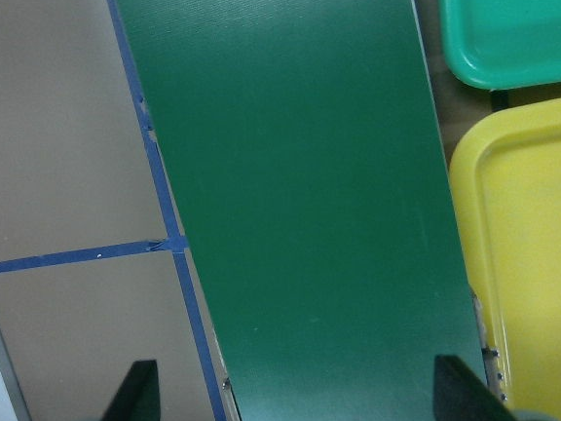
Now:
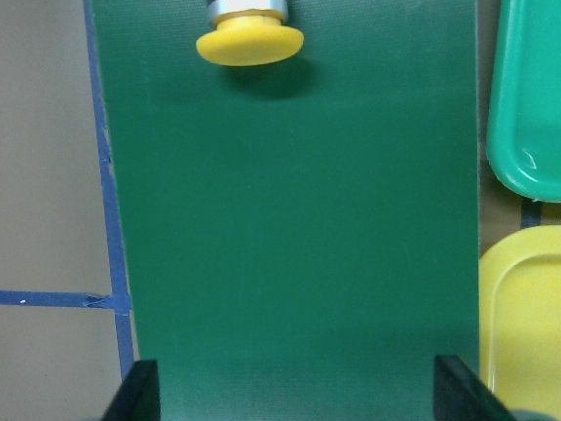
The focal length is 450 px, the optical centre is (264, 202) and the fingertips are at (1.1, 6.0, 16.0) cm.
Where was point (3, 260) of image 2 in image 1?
[78, 225]
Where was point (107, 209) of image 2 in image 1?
[153, 167]
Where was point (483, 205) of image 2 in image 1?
[458, 106]
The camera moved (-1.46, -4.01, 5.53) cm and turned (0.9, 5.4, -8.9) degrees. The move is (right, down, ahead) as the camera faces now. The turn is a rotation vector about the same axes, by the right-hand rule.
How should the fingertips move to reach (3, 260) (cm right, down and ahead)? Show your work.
Same point in image 1: (78, 225)
Lens distortion: small
Corrected for the turn = (78, 225) rotated by (-0.9, -5.4, 8.9) degrees = (24, 199)
Parallax in y = 199 - 260 = -61 px
Pixels from centre = 199 - 202 = -3 px
Depth = (focal length · move down - pixels from centre · move ahead) / parallax = (450 · (-4.01) - (-3) · 5.53) / (-61) = (-1804.5 - (-16.59)) / (-61) = -1787.91 / (-61) = 29.3 cm
Right of the camera = (x - centre x) · depth / focal length = (3 - 264) · 29.3 / 450 = -17.0 cm
Down from the camera = (y - centre y) · depth / focal length = (260 - 202) · 29.3 / 450 = 3.8 cm
From the fingertips = (right, down, depth) - fingertips = (-17.0, 3.8, 29.3) - (1.1, 6.0, 16.0) = (-18.1, -2.2, 13.3) cm
If I closed now, would that point be between the fingertips? no
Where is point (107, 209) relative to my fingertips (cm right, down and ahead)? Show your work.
Same point in image 1: (153, 167)
Lens distortion: small
Corrected for the turn = (153, 167) rotated by (-0.9, -5.4, 8.9) degrees = (114, 153)
Parallax in y = 153 - 209 = -56 px
Pixels from centre = 153 - 202 = -49 px
Depth = (focal length · move down - pixels from centre · move ahead) / parallax = (450 · (-4.01) - (-49) · 5.53) / (-56) = (-1804.5 - (-270.97)) / (-56) = -1533.53 / (-56) = 27.4 cm
Right of the camera = (x - centre x) · depth / focal length = (107 - 264) · 27.4 / 450 = -9.6 cm
Down from the camera = (y - centre y) · depth / focal length = (209 - 202) · 27.4 / 450 = 0.4 cm
From the fingertips = (right, down, depth) - fingertips = (-9.6, 0.4, 27.4) - (1.1, 6.0, 16.0) = (-10.7, -5.6, 11.4) cm
If I closed now, would that point be between the fingertips? no
